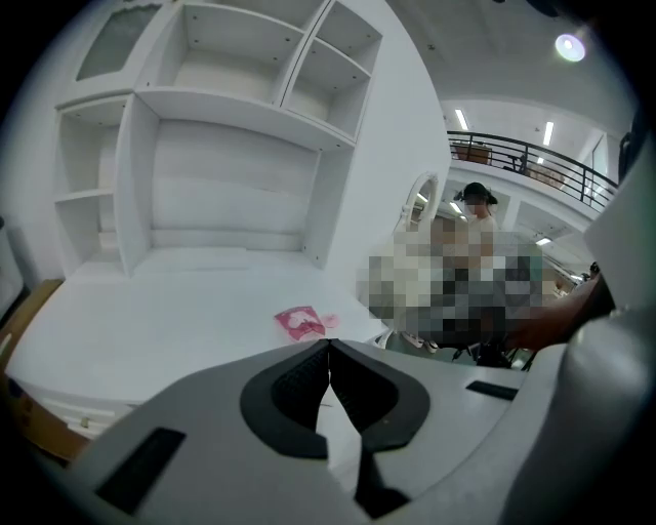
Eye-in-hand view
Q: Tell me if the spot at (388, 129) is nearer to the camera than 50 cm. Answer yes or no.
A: No
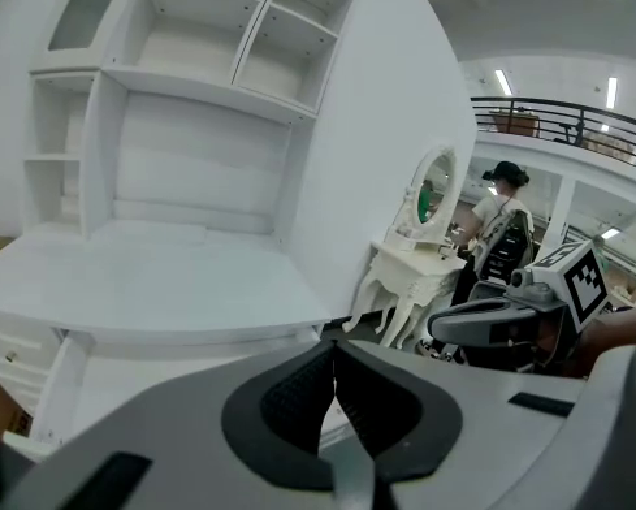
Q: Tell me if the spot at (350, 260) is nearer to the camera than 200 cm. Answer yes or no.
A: Yes
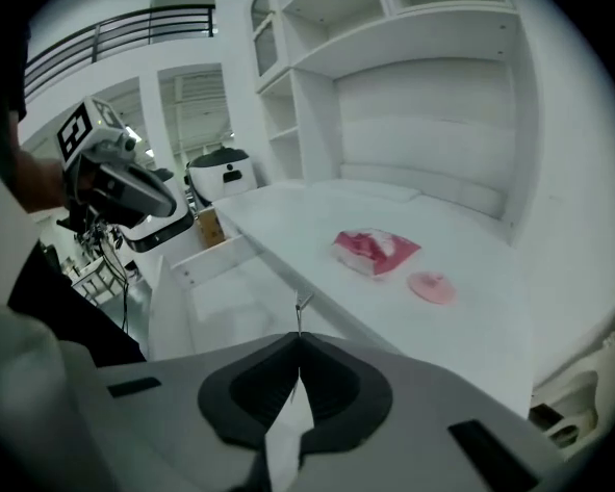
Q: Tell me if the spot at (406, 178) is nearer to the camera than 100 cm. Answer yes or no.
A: Yes
